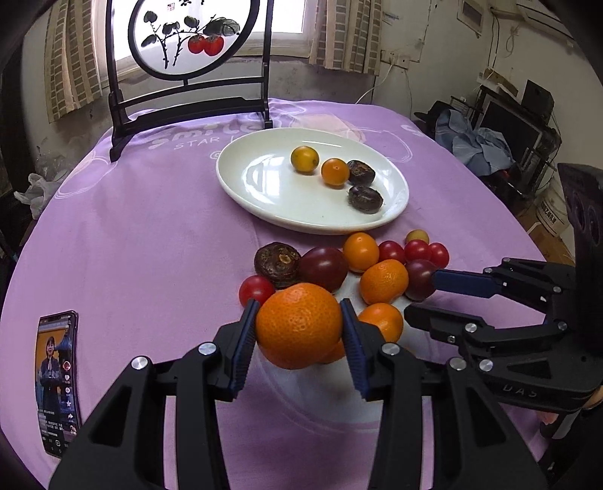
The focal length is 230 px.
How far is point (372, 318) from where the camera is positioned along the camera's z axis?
0.159 metres

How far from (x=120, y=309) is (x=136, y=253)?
0.066 metres

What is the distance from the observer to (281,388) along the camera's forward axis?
145mm

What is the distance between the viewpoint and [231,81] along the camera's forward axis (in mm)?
373

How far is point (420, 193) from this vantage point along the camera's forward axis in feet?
1.061

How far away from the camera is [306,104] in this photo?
535 mm

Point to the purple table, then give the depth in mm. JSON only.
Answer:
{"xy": [150, 245], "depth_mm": 214}

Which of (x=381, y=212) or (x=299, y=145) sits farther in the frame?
(x=299, y=145)

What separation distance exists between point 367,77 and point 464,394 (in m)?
1.306

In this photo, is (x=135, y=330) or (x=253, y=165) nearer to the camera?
(x=135, y=330)

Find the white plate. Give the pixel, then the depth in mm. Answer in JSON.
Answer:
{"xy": [263, 199], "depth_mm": 267}

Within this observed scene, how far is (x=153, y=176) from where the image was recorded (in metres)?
0.294

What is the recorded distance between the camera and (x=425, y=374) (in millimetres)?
66

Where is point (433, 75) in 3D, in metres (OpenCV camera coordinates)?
(0.809, -1.030, 0.914)

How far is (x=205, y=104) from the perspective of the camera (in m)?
0.402

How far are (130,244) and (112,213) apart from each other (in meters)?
0.080

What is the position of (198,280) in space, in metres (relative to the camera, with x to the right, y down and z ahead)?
(-0.091, 0.029, 0.196)

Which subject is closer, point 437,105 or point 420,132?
point 420,132

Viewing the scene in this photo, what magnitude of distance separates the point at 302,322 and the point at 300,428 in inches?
3.88
